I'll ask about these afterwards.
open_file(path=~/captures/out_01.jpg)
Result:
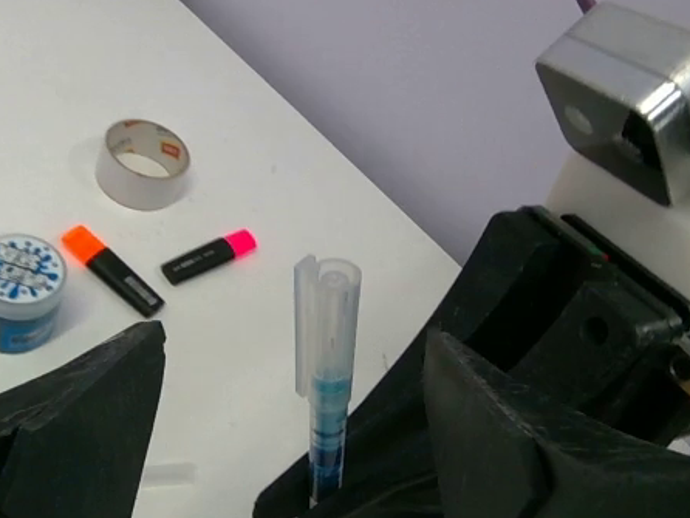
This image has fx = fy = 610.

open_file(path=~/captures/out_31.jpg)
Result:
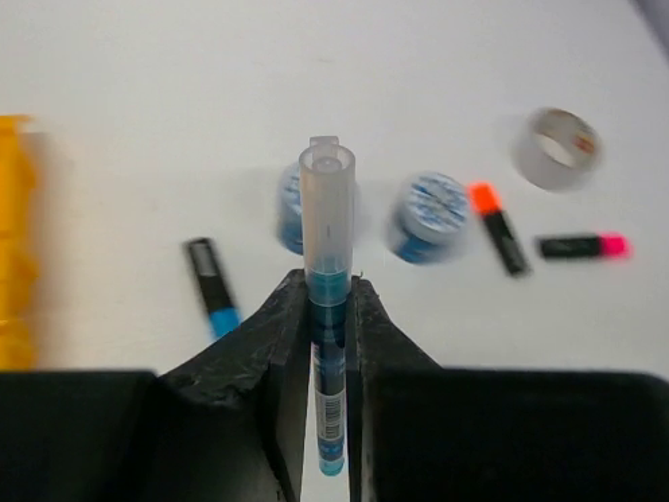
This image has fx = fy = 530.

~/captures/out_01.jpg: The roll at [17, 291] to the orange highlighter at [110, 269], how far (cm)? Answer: 11.5
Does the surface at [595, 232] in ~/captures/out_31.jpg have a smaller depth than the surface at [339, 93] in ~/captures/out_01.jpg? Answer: Yep.
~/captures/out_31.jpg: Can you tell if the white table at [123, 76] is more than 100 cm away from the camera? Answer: Nope.
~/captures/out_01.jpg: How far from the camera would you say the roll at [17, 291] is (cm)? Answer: 41.0
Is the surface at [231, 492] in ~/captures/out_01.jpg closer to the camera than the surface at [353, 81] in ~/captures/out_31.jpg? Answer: Yep.
